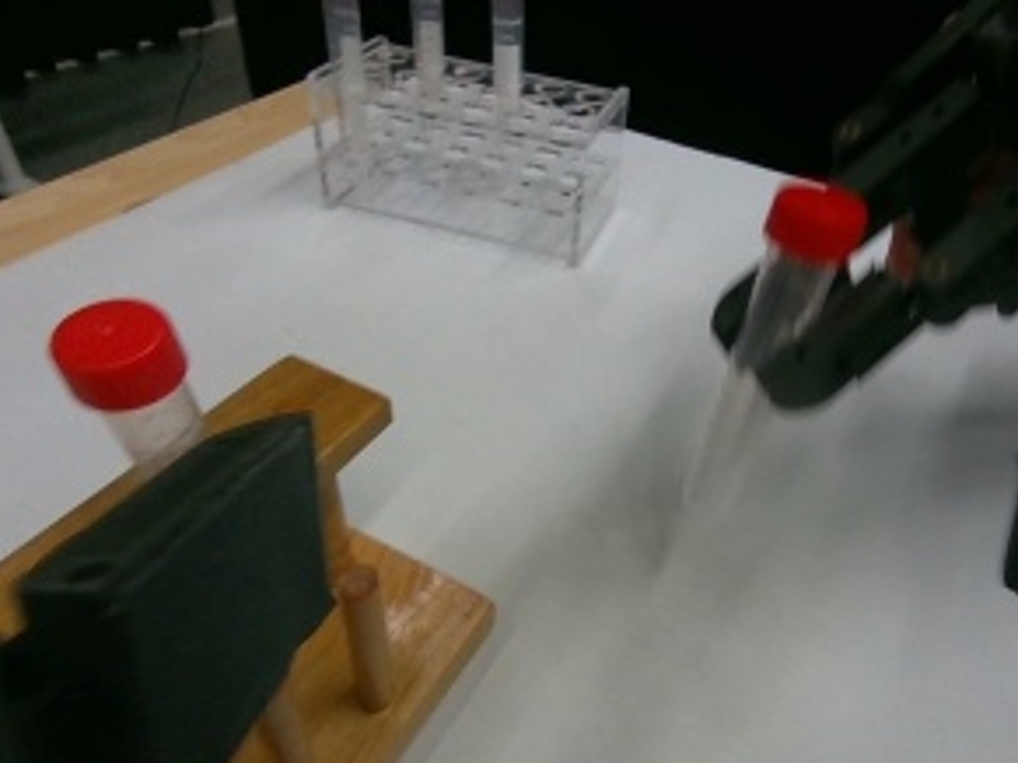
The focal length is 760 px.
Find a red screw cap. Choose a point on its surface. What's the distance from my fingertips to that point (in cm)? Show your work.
Where the fingertips would meet: pixel (659, 471), depth ~ 11.4 cm
Red screw cap: pixel (113, 341), depth ~ 13.8 cm
Ahead = object depth - fingertip depth = 13.8 - 11.4 = 2.4 cm
Right of the fingertips ~ -9.8 cm
Down from the fingertips ~ -2.2 cm
Straight-line distance = sqrt(ahead**2 + right**2 + down**2) = sqrt(2.4**2 + (-9.8)**2 + (-2.2)**2) = 10.3 cm
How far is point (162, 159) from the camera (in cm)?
50.6
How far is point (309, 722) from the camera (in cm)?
20.7
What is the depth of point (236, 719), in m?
0.073
